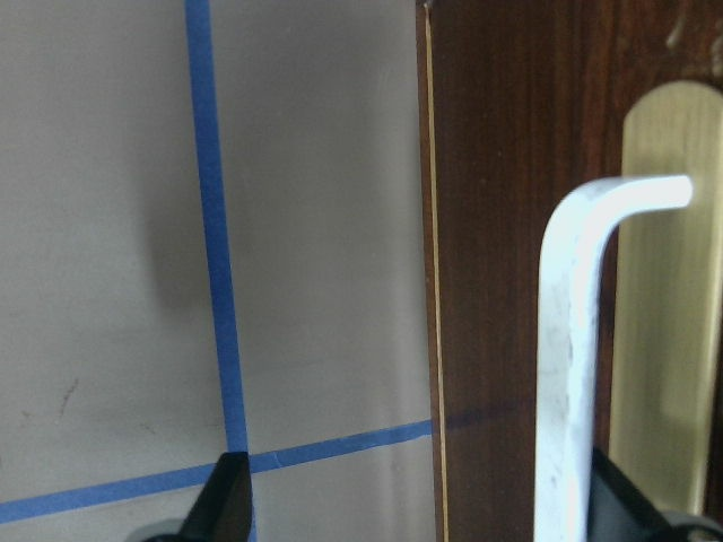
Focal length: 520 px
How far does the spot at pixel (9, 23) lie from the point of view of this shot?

The depth is 0.206 meters.

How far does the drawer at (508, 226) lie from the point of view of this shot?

The depth is 0.199 meters.

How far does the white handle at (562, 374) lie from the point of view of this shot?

The depth is 0.123 meters.

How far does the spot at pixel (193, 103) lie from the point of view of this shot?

The depth is 0.232 meters.

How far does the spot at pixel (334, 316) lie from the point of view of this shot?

The depth is 0.269 meters.

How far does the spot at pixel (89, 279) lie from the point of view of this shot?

The depth is 0.230 meters.

